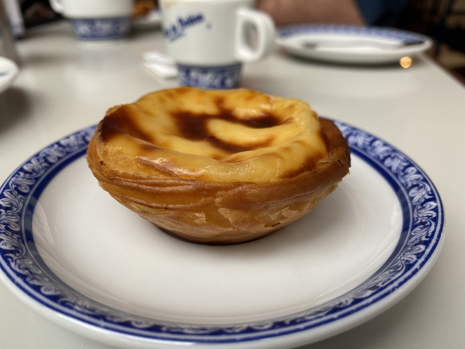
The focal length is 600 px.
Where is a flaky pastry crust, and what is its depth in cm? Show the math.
Pixel: (211, 156)
Endpoints: (87, 156), (349, 165)
Size in the image = sqrt((349 - 87)^2 + (165 - 156)^2) = 262 px
Actual size: about 7.6 cm
Depth = focal length * actual size / size in the image = 600 * 7.6 / 262 = 17.4 cm
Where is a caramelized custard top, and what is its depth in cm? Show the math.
Pixel: (215, 135)
Endpoints: (98, 128), (323, 140)
Size in the image = sqrt((323 - 98)^2 + (140 - 128)^2) = 225 px
Actual size: about 6.9 cm
Depth = focal length * actual size / size in the image = 600 * 6.9 / 225 = 18.4 cm
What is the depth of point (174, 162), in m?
0.169
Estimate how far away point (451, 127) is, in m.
0.247
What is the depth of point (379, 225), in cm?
18.1
